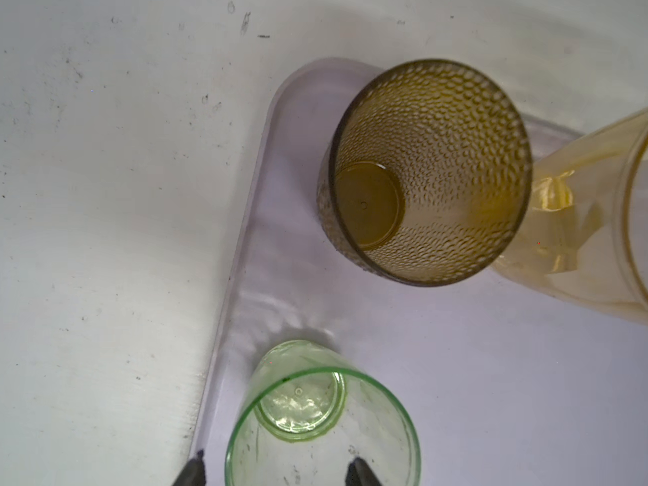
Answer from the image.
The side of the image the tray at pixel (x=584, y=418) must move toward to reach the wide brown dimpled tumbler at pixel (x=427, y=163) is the left.
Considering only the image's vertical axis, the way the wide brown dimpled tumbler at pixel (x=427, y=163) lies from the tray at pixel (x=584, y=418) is up.
